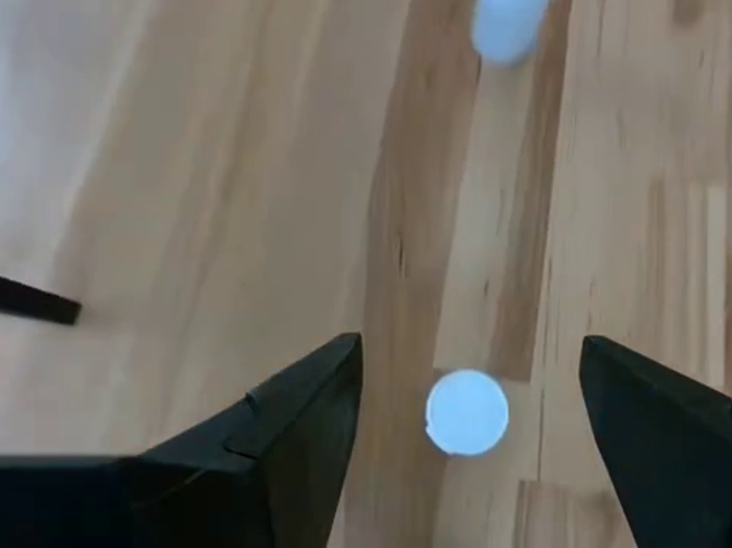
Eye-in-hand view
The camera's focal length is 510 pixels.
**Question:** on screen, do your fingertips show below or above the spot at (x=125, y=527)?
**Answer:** above

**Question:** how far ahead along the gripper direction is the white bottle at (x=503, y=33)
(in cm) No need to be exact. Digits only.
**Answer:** 17

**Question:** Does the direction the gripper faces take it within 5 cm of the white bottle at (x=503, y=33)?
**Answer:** no

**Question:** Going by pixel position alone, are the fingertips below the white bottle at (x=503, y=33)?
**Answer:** yes

